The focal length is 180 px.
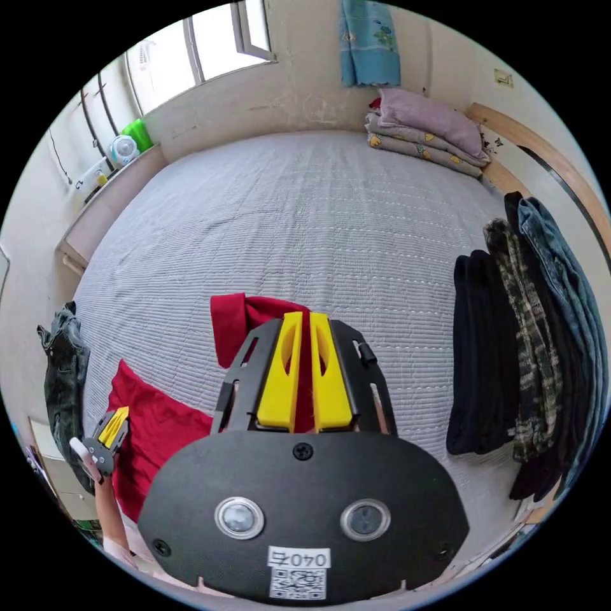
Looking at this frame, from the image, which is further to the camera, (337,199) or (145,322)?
(337,199)

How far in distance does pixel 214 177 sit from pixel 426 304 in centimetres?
93.0

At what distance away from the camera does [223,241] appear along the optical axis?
40.9 centimetres

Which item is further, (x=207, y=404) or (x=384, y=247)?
(x=384, y=247)

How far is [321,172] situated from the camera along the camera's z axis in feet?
1.717

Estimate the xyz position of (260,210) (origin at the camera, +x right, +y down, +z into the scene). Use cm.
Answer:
(-12.9, -28.4, 44.8)

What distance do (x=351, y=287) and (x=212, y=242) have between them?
369 millimetres

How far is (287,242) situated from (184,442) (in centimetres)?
45.3

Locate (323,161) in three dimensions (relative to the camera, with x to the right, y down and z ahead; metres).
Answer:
(0.066, -0.599, 0.566)

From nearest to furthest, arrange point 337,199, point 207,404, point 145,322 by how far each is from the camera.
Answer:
point 207,404, point 145,322, point 337,199

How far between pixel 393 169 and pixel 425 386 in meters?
0.757

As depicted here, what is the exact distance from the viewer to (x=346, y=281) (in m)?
0.333

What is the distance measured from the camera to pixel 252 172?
0.573m

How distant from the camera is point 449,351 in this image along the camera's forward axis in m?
0.260

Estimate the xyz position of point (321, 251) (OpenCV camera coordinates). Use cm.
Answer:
(3.2, -12.8, 36.6)

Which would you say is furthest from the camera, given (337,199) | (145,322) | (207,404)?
(337,199)

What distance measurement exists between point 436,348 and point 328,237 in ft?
1.043

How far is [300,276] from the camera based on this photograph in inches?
13.61

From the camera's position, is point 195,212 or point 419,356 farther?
point 195,212

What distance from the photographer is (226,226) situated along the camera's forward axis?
43.5 cm

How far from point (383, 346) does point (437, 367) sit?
109 mm

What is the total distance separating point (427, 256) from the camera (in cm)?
34.5

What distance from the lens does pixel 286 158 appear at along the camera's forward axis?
0.611 metres
